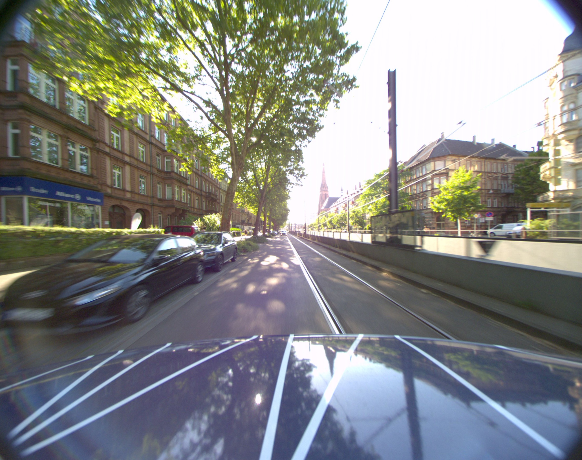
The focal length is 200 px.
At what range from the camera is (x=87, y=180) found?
15.1 m

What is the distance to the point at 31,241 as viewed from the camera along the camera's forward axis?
25.9ft

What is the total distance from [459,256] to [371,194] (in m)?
38.2

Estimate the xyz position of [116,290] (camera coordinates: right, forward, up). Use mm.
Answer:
(-2746, 3199, -911)

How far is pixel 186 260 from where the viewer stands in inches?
213

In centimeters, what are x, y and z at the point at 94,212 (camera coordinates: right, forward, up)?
(-1673, 1733, 164)

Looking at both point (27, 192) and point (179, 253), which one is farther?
point (27, 192)

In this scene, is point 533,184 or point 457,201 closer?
point 457,201

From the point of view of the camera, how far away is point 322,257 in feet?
39.5

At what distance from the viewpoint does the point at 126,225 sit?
2132 centimetres

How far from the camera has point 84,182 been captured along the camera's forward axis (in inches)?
588

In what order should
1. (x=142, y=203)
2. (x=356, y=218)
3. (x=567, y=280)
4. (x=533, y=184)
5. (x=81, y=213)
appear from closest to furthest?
(x=567, y=280) → (x=81, y=213) → (x=142, y=203) → (x=533, y=184) → (x=356, y=218)

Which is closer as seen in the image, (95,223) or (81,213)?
(81,213)

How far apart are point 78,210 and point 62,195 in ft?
9.69

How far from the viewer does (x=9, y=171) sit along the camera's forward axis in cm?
1143

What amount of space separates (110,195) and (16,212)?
278 inches

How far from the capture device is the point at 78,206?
15.5m

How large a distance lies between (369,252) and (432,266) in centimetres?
379

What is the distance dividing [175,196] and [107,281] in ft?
91.4

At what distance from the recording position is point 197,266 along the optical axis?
5.89 m

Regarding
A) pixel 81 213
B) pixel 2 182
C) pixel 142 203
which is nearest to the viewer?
pixel 2 182

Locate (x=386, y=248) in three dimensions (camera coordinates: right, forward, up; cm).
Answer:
(344, 746, -57)

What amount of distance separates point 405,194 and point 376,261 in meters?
46.0
